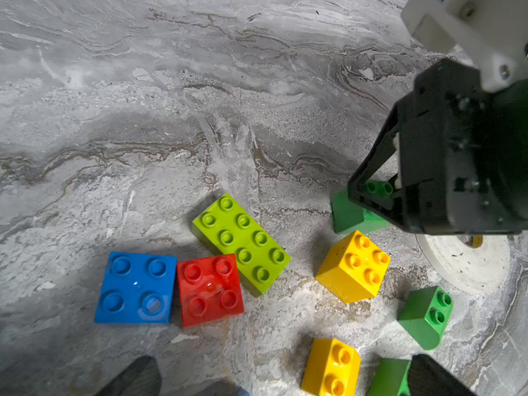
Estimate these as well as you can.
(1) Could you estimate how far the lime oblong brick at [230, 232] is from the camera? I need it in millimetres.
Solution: About 175 mm.
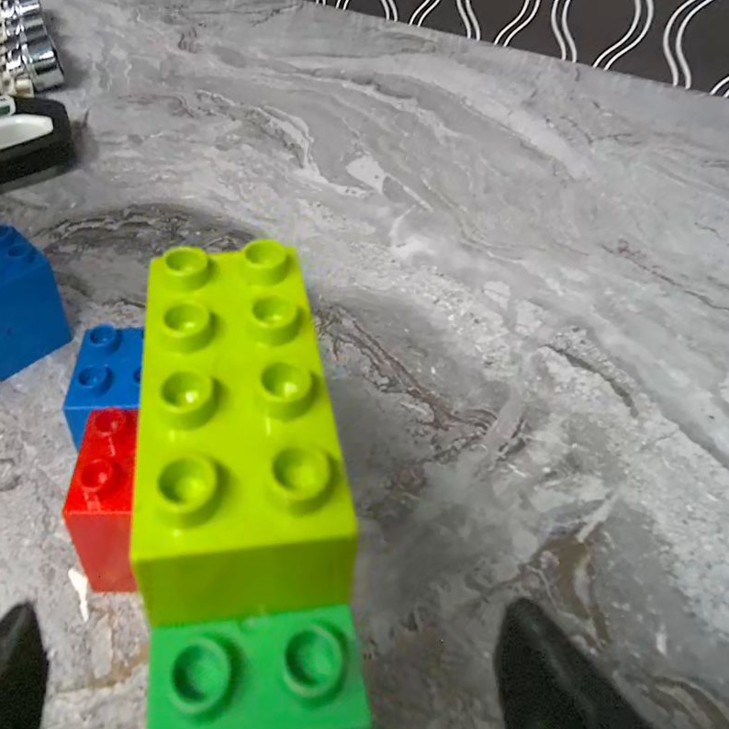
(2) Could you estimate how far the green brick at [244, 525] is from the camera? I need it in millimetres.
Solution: About 86 mm.
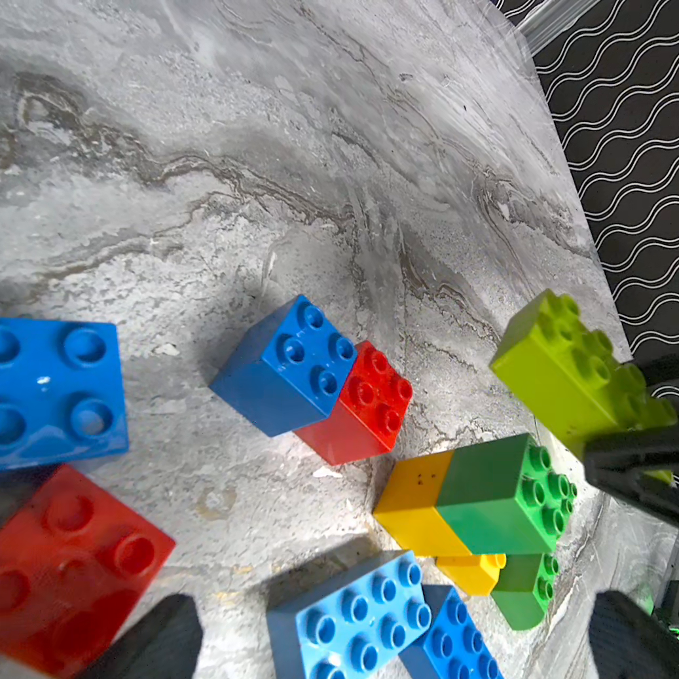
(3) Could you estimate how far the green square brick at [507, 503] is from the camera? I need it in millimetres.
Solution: About 163 mm.
